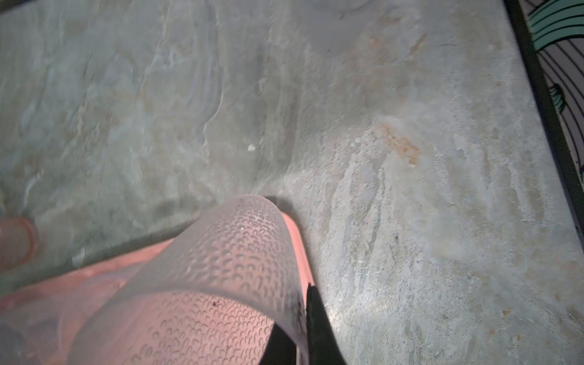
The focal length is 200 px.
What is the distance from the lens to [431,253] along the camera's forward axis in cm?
22.7

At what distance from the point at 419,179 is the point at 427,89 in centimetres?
9.5

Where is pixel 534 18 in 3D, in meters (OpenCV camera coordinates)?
(0.305, -0.197, 0.266)

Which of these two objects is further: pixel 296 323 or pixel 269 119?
pixel 269 119

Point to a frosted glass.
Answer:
[221,268]

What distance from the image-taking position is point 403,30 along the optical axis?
233 mm

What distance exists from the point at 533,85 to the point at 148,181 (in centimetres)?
46.2

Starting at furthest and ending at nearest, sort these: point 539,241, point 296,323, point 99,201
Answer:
point 99,201 > point 539,241 > point 296,323

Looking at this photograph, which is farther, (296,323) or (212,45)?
(212,45)

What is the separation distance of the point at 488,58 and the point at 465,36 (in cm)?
3.4

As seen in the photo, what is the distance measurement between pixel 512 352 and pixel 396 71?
1.032 feet

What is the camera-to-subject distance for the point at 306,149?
236mm

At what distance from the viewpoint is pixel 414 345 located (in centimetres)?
22.7

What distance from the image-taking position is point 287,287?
0.075 m

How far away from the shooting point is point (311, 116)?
237 millimetres

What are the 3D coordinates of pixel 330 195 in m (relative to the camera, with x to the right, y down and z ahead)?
(0.035, 0.017, 0.234)

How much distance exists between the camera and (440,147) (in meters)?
0.229

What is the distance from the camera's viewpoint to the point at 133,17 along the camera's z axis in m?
0.250
